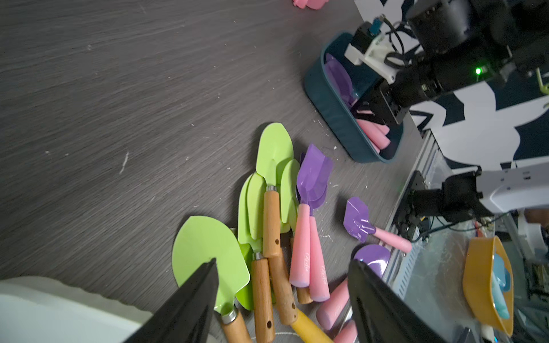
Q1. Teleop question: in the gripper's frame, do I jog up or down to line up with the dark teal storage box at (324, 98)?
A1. Move up.

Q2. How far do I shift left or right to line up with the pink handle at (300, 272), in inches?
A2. I'd say 1.0 inches right.

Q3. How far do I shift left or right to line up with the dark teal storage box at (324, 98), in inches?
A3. I'd say 3.2 inches right.

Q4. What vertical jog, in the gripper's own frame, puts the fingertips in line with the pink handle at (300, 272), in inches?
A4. Go 5.0 inches down.

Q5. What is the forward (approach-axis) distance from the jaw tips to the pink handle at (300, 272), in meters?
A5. Around 0.091 meters to go.

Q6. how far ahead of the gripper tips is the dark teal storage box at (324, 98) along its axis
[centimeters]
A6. The dark teal storage box at (324, 98): 29.3 centimeters.

